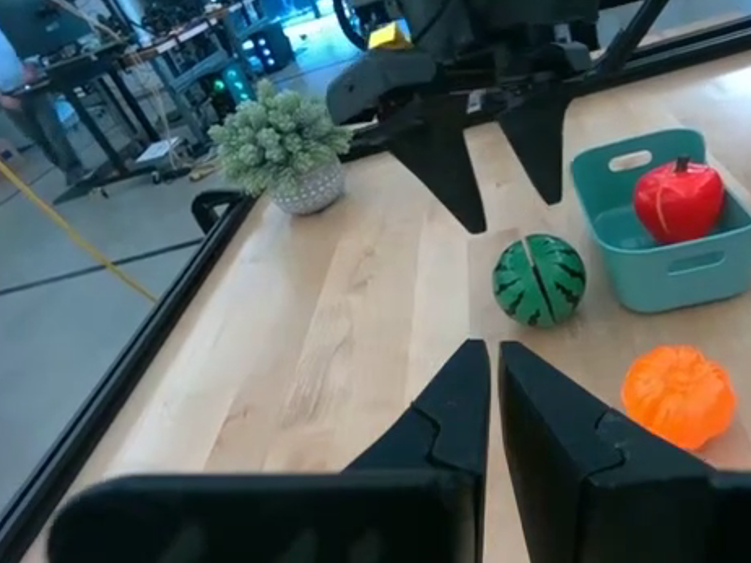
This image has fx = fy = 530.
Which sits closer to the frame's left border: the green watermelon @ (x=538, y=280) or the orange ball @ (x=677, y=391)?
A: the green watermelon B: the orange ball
A

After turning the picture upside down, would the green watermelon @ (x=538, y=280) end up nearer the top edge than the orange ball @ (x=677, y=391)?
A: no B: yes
A

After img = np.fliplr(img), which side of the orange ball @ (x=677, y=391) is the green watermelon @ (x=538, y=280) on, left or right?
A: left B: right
B

